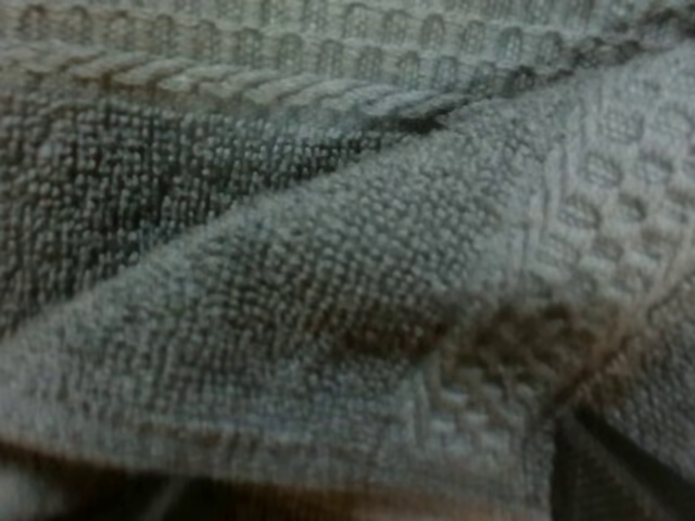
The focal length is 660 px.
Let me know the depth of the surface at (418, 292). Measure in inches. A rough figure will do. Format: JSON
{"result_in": 4}
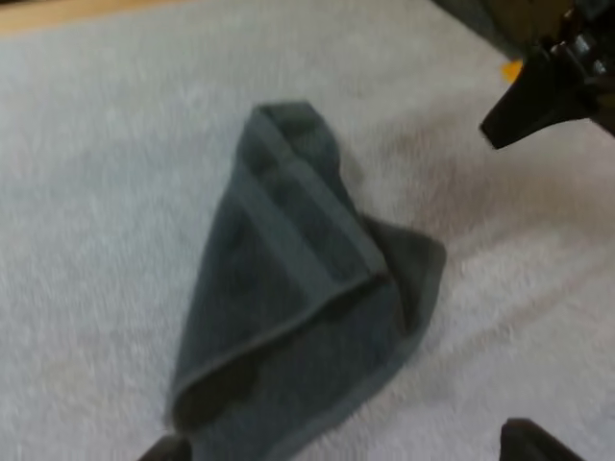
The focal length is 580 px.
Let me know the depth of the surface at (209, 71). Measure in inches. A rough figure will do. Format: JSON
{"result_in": 24}
